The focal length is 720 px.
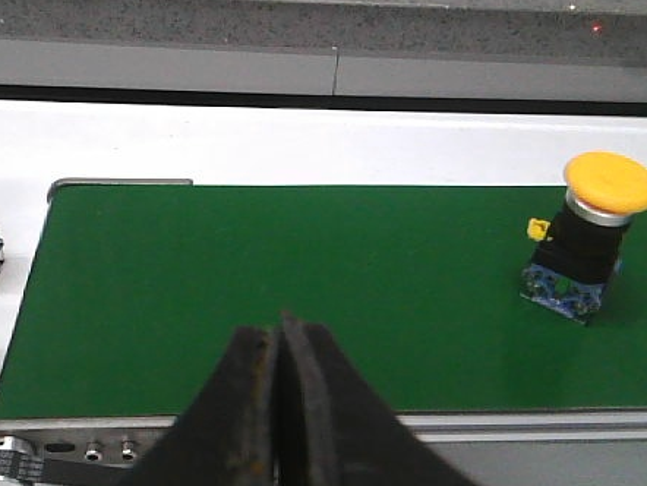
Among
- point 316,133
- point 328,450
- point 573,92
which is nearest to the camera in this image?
point 328,450

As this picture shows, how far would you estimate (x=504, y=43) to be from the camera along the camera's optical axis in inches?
22.05

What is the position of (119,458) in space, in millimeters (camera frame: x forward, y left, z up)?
(296, 84, -89)

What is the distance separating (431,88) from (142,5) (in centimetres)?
24.2

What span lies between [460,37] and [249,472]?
1.720ft

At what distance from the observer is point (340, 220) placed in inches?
15.46

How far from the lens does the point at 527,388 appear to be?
323mm

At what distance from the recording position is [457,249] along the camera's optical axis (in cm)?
38.3

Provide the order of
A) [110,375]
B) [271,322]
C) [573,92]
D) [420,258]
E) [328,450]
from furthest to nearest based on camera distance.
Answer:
1. [573,92]
2. [420,258]
3. [271,322]
4. [110,375]
5. [328,450]

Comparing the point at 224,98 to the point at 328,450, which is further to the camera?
the point at 224,98

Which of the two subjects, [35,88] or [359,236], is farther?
[35,88]

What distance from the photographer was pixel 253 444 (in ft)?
0.260

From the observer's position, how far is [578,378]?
33.0 centimetres

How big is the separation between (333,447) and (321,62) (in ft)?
1.695

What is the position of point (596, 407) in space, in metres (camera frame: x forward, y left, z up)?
(0.321, -0.116, -0.070)

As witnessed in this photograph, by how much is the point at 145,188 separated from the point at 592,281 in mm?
234

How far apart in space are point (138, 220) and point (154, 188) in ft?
0.087

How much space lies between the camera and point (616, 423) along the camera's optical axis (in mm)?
325

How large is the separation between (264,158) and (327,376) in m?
0.451

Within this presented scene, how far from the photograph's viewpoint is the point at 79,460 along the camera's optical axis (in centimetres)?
29.2

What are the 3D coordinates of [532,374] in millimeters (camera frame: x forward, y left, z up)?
(329, -92, -57)

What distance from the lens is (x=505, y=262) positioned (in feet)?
1.241

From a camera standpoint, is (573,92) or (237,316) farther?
(573,92)
